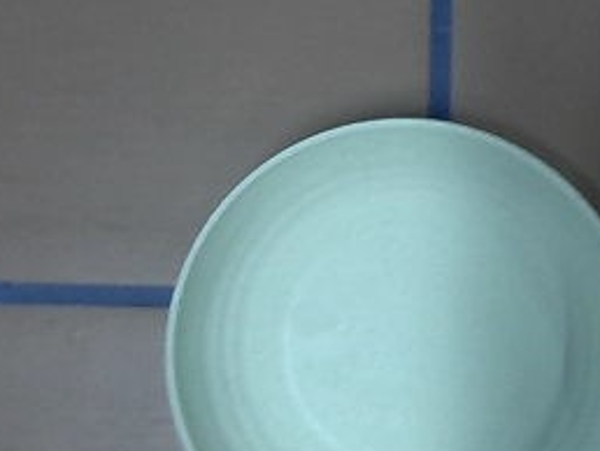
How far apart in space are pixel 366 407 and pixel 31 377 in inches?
6.25

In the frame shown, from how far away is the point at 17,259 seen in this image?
531mm

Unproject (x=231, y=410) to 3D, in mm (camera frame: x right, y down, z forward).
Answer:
(-30, 83, 501)

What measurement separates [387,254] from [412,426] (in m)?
0.080

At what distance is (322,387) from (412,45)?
0.531 feet

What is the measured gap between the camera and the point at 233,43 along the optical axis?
50.6 centimetres

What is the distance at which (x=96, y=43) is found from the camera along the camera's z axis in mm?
518

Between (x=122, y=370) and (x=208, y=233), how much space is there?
3.47 inches

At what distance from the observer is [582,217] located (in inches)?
18.79

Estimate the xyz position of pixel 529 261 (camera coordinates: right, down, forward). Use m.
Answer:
(0.104, 0.017, 0.484)

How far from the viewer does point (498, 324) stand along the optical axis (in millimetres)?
489

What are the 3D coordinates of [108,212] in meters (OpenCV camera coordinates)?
(-0.088, -0.007, 0.523)

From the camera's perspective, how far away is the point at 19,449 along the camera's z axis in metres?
0.538

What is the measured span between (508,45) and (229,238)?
0.504 feet

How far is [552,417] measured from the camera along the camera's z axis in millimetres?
487

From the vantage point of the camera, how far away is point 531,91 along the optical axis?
48.2cm

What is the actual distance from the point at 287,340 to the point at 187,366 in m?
0.045

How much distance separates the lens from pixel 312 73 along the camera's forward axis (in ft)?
1.643
